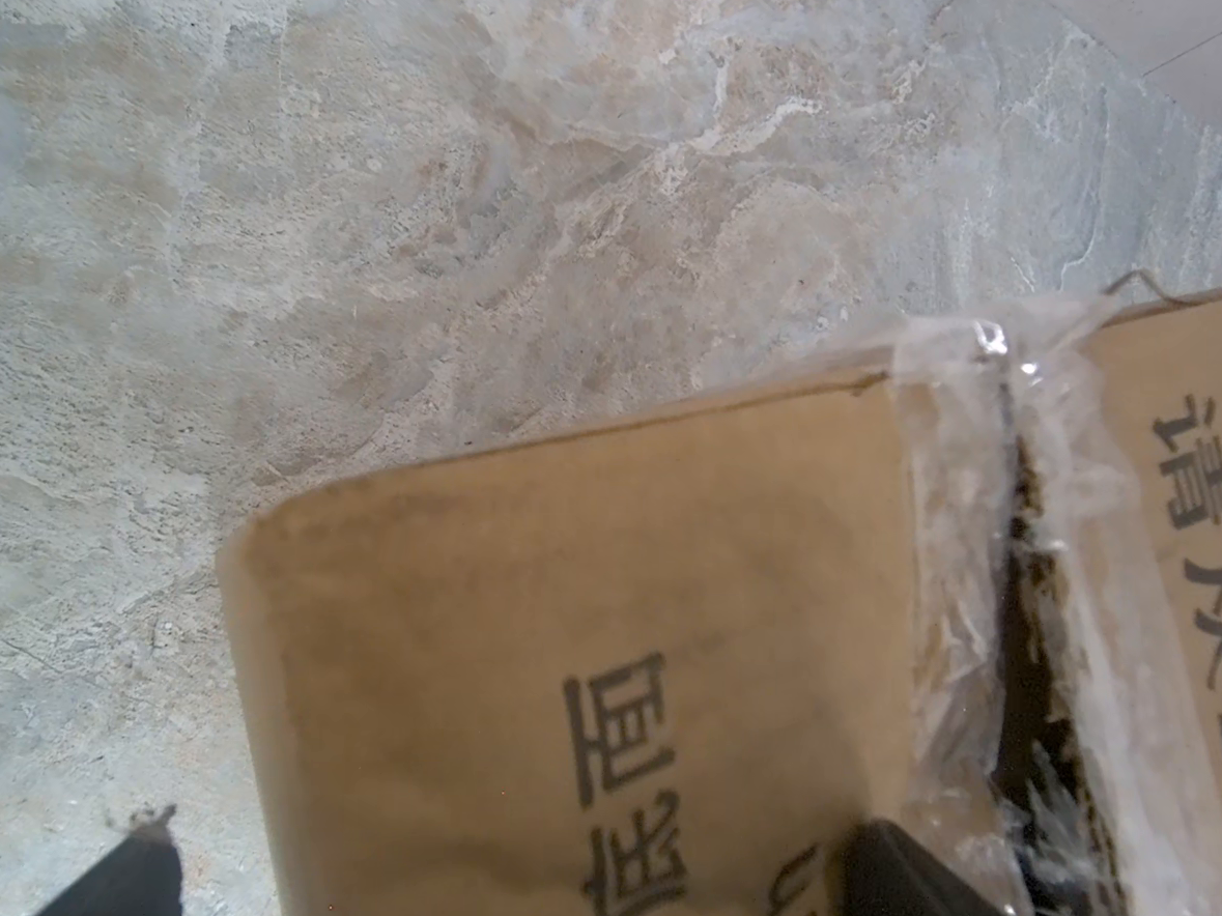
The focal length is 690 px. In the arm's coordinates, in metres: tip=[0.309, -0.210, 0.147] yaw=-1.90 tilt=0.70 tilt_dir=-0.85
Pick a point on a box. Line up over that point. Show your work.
Box: at (572, 661)
Going straight down, the gripper lands at: (505, 863)
Gap right in the image: about -0.005 m (measured in the arm's xy plane; from this camera angle, the point appears right of the landing spot)
Gap up in the image: about 0.029 m
Image right, in the arm's axes = (cos(yaw), sin(yaw)) = (cos(-1.90), sin(-1.90)) = (-0.323, -0.946)
Image up, in the arm's axes = (-sin(yaw), cos(yaw)) = (0.946, -0.323)
Move = gap right * image right + gap up * image up = -0.005 * (-0.323, -0.946) + 0.029 * (0.946, -0.323) = (0.029, -0.005) m
Goal = tip + move = (0.309, -0.210) + (0.029, -0.005) = (0.338, -0.215) m
Distance to move = sqrt(0.029^2 + (-0.005)^2) = 0.029 m
Lined up to begin with (within 0.02 m)? 0.029 >= 0.02, so no
